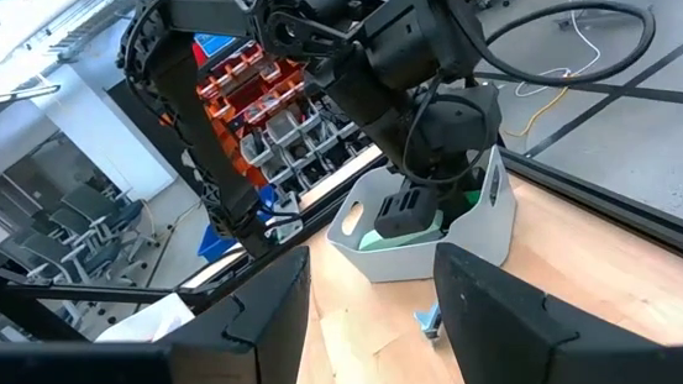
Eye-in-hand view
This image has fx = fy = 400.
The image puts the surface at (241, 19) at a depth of 35.2 centimeters.
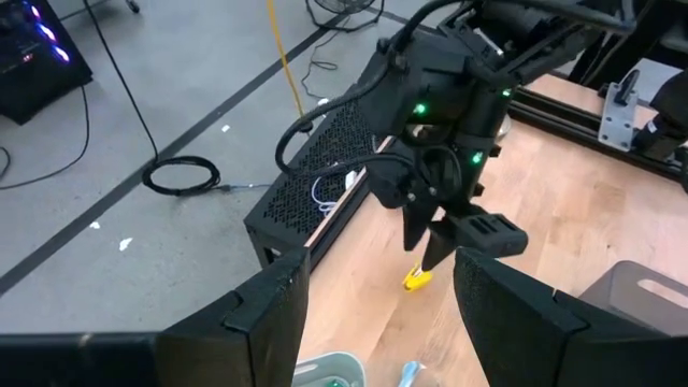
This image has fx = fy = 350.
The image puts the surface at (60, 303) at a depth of 122.5 centimeters.
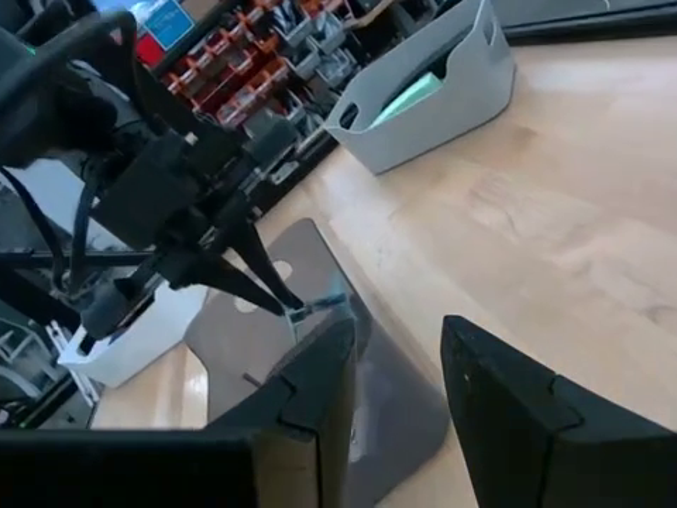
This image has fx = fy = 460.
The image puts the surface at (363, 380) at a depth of 31.4 centimeters.
